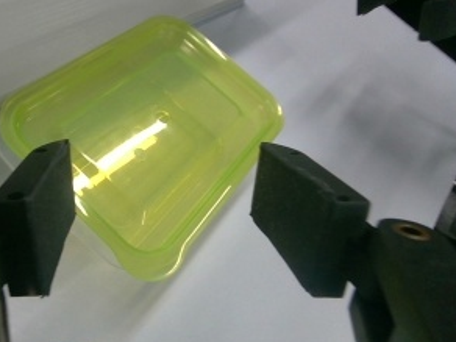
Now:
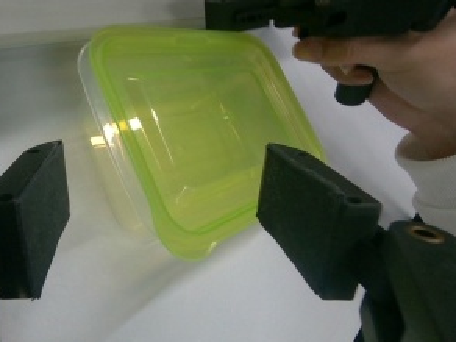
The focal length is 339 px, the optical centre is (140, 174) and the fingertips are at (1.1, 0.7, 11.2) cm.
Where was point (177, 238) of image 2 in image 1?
[145, 261]
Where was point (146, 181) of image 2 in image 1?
[93, 221]
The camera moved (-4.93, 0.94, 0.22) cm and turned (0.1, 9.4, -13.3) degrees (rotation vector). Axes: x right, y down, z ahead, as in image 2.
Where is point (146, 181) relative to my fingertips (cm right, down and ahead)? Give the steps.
Same point in image 1: (93, 221)
Lens distortion: small
With the camera's turn undone = (93, 221) rotated by (-0.1, -9.4, 13.3) degrees = (25, 204)
Parallax in x = 25 − 146 = -121 px
Pixels from centre = 25 − 140 = -115 px
Depth = (focal length × move right − pixels from centre × move ahead) ÷ parallax = (339 × (-4.93) − (-115) × 0.22) ÷ (-121) = (-1671.27 − (-25.3)) ÷ (-121) = -1645.97 ÷ (-121) = 13.6 cm
Right of the camera = (x − centre x) × depth ÷ focal length = (146 − 140) × 13.6 ÷ 339 = 0.2 cm
Down from the camera = (y − centre y) × depth ÷ focal length = (181 − 174) × 13.6 ÷ 339 = 0.3 cm
From the fingertips = (right, down, depth) − fingertips = (0.2, 0.3, 13.6) − (1.1, 0.7, 11.2) = (-0.9, -0.4, 2.4) cm
Is that point where the fingertips would close? no
